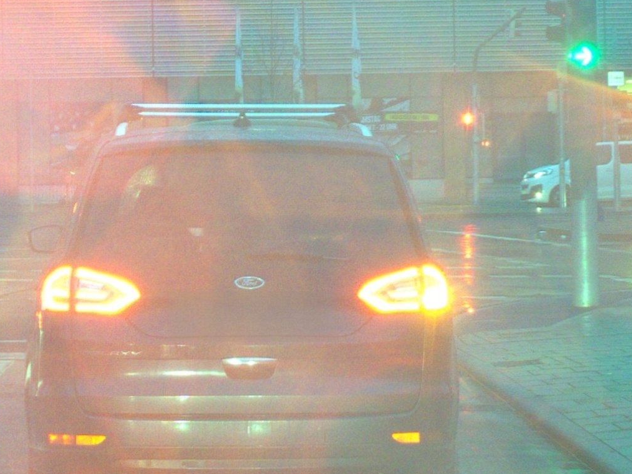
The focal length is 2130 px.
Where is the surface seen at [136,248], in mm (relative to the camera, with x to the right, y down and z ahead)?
(-696, 44, 8252)

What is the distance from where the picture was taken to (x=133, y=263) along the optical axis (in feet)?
27.0

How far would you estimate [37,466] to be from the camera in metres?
8.26

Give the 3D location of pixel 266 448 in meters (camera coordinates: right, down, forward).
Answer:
(-0.19, 0.80, 8.18)

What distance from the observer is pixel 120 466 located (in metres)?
8.26

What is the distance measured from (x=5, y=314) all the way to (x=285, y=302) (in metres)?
1.07

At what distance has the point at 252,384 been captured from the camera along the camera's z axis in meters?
8.18

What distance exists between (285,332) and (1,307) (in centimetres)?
111

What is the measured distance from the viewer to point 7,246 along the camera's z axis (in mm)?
8139

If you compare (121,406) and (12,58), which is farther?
(12,58)

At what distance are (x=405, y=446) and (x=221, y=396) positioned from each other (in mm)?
743

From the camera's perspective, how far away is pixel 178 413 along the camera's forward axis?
827cm

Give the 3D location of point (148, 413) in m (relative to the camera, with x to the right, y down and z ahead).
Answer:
(-0.65, 0.68, 8.25)

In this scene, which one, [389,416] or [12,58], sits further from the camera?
[12,58]

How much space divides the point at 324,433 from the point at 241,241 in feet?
2.64

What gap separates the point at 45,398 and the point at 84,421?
0.61 ft

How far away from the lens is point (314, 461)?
26.9 ft

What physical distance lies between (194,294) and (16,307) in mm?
702

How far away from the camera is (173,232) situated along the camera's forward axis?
27.1 feet

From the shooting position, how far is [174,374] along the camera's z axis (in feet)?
26.8
